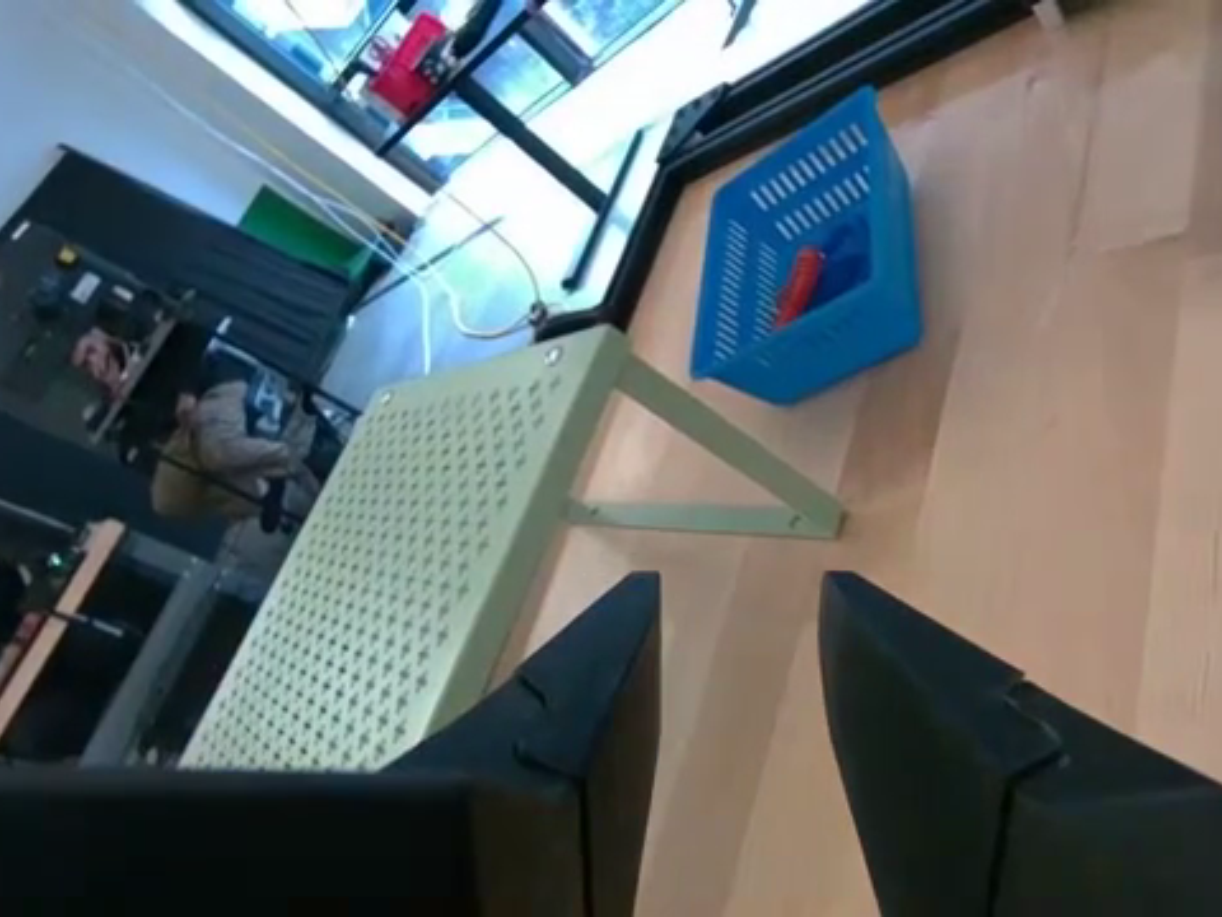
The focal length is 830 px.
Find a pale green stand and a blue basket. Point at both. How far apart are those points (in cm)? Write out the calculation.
Pale green stand: at (390, 610), depth ≈ 31.5 cm
Blue basket: at (821, 192), depth ≈ 49.2 cm
Difference in the image plane ≈ 29.6 cm
Depth difference = 49.2 - 31.5 = 17.7 cm
Straight-line distance = √(difference in the image plane² + depth difference²) = √(29.6² + 17.7²) = 34.5 cm
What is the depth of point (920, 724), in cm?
7.3
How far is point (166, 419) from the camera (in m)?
3.08
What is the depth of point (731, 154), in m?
0.64
